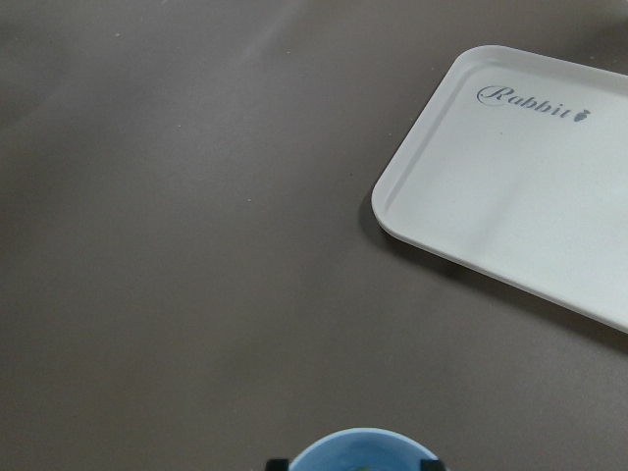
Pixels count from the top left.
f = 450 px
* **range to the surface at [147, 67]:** 18.1 in
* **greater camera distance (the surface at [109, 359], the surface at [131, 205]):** the surface at [131, 205]
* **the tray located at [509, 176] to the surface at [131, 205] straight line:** 11.6 in
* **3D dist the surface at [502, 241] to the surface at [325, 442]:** 7.8 in
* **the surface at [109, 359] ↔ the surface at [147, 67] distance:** 11.9 in
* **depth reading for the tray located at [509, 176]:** 13.3 in
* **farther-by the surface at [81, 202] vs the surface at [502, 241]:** 2.4 in
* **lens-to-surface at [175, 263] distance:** 13.0 in
